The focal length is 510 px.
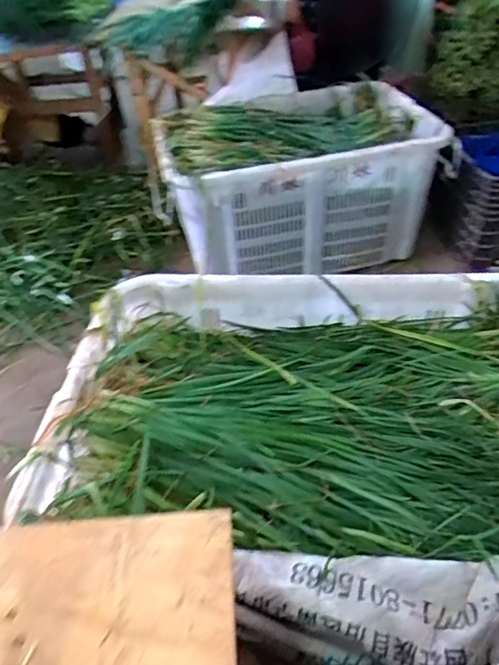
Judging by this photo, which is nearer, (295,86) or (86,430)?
(86,430)

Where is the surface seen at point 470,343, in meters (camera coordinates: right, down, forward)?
(0.330, 0.016, 0.759)

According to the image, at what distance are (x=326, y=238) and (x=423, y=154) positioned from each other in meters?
0.30

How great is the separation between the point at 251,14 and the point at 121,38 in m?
0.37

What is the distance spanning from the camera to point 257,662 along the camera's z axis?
1.997ft

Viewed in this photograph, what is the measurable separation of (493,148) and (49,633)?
46.78 inches

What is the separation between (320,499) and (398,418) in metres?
0.15

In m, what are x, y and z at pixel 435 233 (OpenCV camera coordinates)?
(0.469, -0.250, 1.276)

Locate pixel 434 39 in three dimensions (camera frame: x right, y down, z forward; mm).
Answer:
(439, -698, 1195)

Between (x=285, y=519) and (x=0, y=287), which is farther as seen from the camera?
(x=0, y=287)

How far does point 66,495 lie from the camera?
0.60 m

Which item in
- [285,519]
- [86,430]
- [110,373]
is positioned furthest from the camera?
[110,373]

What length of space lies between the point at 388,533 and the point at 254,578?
0.17 metres

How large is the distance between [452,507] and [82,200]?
4.370ft

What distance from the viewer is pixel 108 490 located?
0.60 m

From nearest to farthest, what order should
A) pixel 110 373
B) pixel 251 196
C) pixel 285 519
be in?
1. pixel 285 519
2. pixel 110 373
3. pixel 251 196

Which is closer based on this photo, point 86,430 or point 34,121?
point 86,430

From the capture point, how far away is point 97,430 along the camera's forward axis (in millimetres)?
640

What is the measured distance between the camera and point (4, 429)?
1.07 m

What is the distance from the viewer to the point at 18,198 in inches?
58.23

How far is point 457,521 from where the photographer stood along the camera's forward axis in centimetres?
54.3

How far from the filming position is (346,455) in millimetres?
614

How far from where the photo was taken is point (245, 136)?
1.19 meters
